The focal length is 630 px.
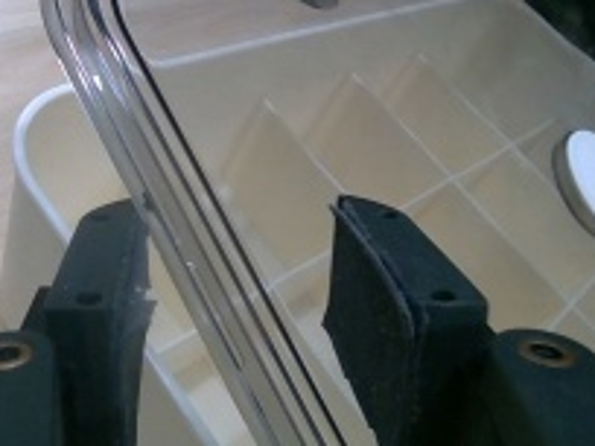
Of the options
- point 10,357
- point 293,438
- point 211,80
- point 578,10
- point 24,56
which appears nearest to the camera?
point 10,357

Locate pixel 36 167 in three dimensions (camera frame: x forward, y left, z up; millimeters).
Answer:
(148, 64, 14)

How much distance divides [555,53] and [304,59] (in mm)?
146

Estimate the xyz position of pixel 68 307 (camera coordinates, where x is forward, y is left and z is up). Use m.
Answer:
(0.070, 0.027, -0.010)

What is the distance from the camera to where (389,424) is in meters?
0.083

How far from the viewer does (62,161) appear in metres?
0.157

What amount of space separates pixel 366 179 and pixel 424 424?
162mm

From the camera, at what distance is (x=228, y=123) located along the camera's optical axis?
0.657 ft

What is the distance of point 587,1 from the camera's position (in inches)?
12.15

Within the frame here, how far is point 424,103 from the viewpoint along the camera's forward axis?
271 millimetres

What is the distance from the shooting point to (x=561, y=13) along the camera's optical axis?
0.314m

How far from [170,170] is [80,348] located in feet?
0.094

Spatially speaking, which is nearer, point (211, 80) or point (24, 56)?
point (211, 80)

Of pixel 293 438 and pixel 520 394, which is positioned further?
pixel 293 438

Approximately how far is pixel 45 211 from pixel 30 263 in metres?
0.034

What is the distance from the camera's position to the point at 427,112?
0.888ft

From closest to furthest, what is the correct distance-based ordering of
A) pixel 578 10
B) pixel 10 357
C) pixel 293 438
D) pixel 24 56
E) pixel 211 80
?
1. pixel 10 357
2. pixel 293 438
3. pixel 211 80
4. pixel 24 56
5. pixel 578 10

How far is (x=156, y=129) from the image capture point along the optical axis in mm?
89

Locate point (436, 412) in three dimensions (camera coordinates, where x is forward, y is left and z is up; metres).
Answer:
(0.080, -0.016, -0.022)

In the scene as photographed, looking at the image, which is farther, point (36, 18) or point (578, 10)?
point (578, 10)

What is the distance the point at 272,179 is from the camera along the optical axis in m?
0.205

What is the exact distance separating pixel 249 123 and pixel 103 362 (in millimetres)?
142
